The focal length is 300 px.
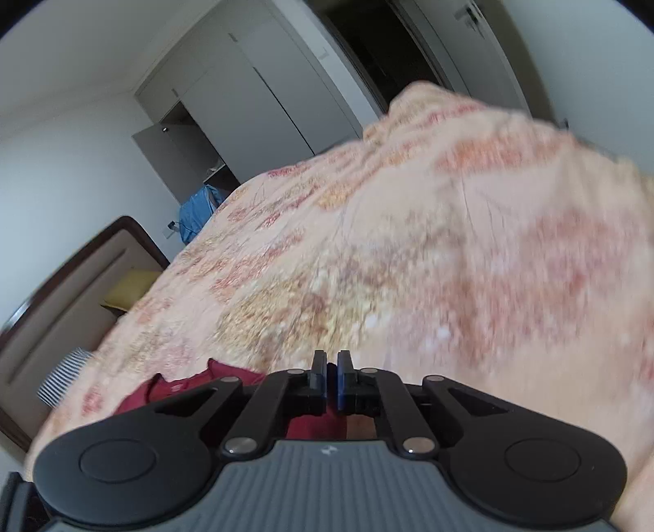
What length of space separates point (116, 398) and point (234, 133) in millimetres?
2686

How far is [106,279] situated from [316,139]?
79.65 inches

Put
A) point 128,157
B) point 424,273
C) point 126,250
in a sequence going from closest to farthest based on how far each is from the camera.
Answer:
point 424,273 < point 126,250 < point 128,157

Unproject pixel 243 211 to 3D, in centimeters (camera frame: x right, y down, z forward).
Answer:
(-38.6, -31.9, 129.7)

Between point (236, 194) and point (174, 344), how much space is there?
1.154m

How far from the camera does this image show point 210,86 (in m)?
2.251

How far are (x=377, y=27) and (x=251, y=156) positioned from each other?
8.112 feet

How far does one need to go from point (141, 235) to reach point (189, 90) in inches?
61.17

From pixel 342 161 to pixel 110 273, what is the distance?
180.1 cm

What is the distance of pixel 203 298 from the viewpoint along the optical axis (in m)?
0.583

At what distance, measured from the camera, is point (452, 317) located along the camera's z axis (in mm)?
167

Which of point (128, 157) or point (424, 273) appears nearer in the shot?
point (424, 273)

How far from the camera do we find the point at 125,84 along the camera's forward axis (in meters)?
2.216

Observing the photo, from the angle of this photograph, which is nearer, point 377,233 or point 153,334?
point 377,233

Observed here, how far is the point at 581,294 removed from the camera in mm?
116

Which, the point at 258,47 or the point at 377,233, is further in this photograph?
the point at 258,47

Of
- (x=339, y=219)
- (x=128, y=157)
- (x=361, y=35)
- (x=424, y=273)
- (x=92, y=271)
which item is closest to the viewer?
(x=424, y=273)

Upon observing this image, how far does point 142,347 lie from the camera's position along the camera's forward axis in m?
0.587

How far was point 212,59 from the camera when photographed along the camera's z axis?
2074 millimetres

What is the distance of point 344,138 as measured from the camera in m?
2.390

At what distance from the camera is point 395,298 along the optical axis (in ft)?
0.720

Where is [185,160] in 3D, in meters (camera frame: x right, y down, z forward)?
(-1.583, -1.343, 2.866)

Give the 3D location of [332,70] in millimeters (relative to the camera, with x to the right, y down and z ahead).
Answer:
(20, -1747, 2047)
